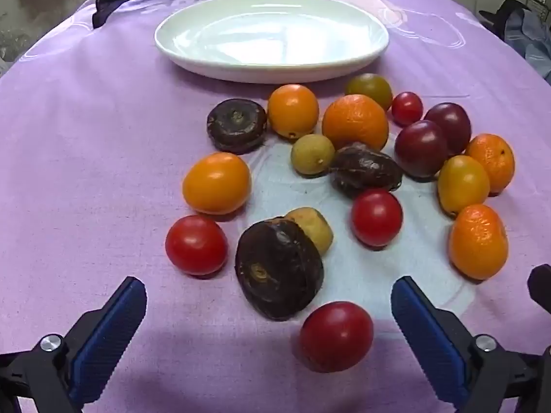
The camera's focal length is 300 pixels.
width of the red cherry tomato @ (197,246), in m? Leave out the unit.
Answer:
0.031
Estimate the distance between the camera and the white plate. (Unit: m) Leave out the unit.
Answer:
0.314
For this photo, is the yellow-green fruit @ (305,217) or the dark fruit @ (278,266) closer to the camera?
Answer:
dark fruit
